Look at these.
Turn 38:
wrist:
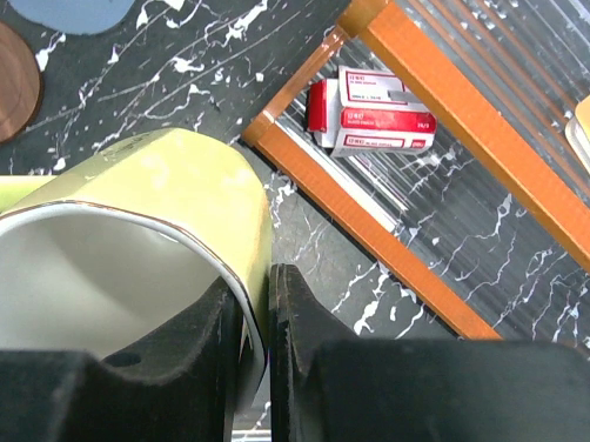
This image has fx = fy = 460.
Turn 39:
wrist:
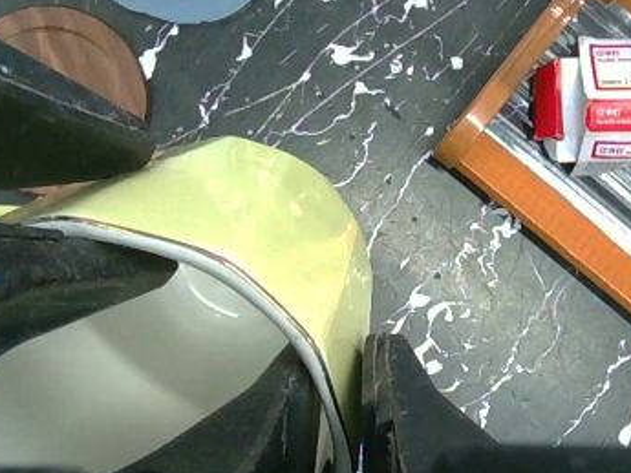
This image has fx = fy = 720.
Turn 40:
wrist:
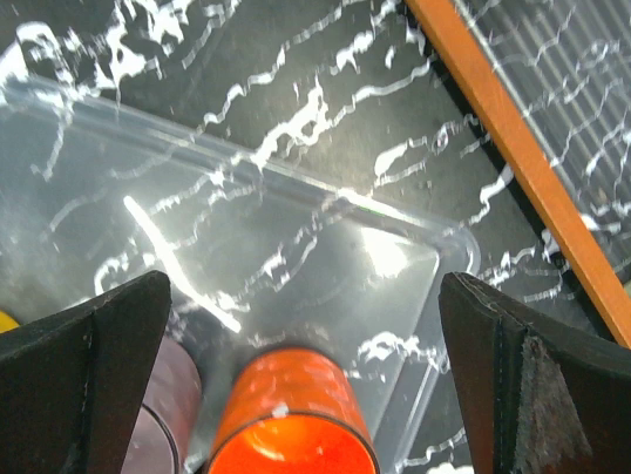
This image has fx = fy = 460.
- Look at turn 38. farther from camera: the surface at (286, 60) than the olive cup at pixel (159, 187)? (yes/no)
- yes
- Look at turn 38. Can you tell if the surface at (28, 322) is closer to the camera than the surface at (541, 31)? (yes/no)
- yes
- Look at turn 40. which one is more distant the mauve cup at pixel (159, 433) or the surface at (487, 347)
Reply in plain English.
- The mauve cup at pixel (159, 433), by depth.
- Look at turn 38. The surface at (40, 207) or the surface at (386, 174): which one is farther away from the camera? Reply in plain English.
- The surface at (386, 174) sits farther back.
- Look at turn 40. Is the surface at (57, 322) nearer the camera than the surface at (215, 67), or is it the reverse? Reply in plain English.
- The surface at (57, 322), by the look of it.
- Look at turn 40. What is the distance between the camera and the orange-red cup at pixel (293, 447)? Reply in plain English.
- Somewhere near 29.3 centimeters.
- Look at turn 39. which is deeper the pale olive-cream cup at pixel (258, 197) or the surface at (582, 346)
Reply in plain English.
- That's the surface at (582, 346).
